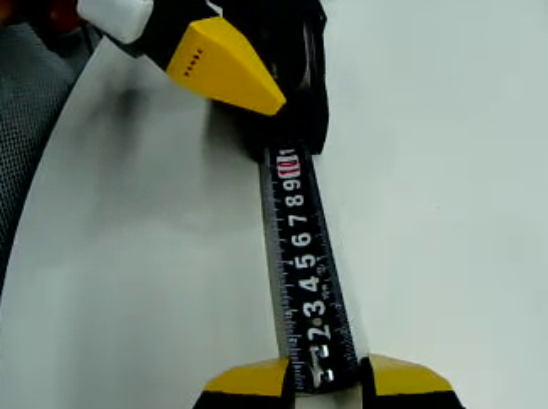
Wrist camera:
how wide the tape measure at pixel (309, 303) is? 2.4 cm
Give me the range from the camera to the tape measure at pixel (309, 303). 12.6 cm
